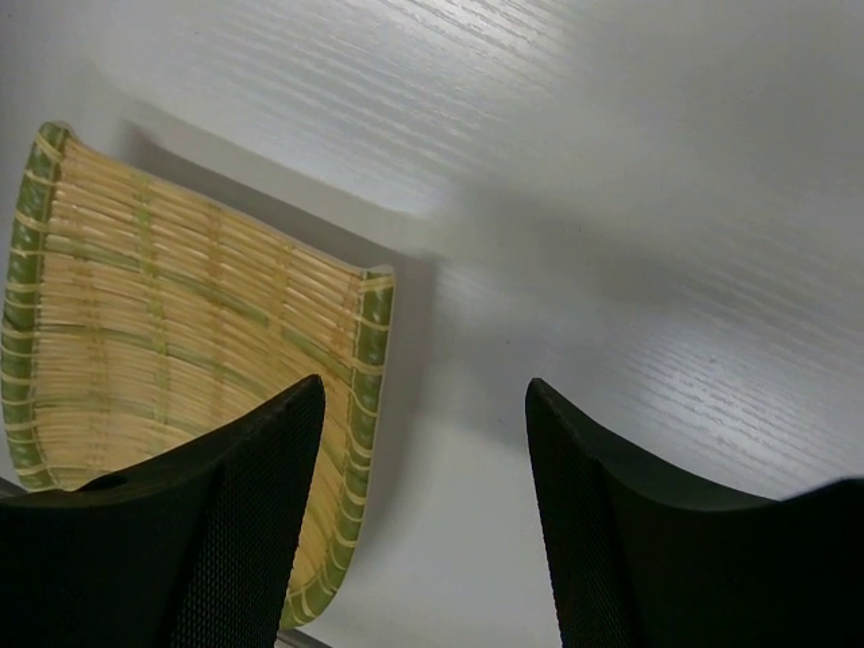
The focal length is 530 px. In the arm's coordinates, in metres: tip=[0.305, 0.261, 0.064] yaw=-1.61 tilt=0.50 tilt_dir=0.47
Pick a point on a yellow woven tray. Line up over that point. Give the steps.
Yellow woven tray: pixel (159, 311)
Spot straight below the gripper: (464, 316)
Offset right in the image ~ -0.119 m
Offset up in the image ~ -0.004 m
Image right, in the arm's axes = (cos(yaw), sin(yaw)) = (cos(-1.61), sin(-1.61)) = (-0.039, -0.999)
Image up, in the arm's axes = (-sin(yaw), cos(yaw)) = (0.999, -0.039)
Move = offset right * image right + offset up * image up = -0.119 * (-0.039, -0.999) + (-0.004) * (0.999, -0.039) = (0.001, 0.119) m
Target = tip + move = (0.305, 0.261) + (0.001, 0.119) = (0.306, 0.380) m
Length of the move = sqrt(0.001**2 + 0.119**2) = 0.119 m
Lined up before moving (within 0.02 m)? 0.119 >= 0.02, so no
